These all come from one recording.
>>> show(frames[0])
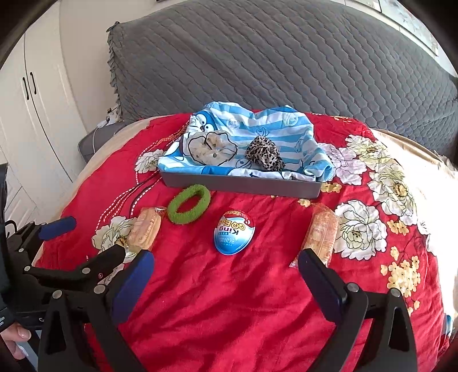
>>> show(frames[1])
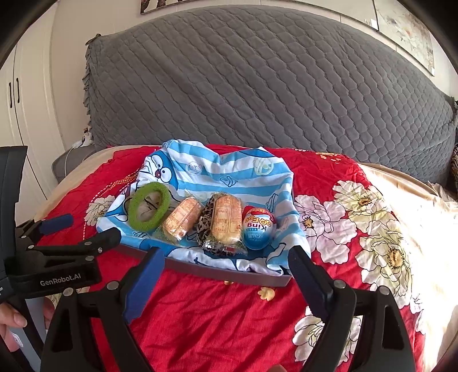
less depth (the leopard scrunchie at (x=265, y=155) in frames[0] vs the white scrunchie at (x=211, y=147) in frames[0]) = leopard scrunchie
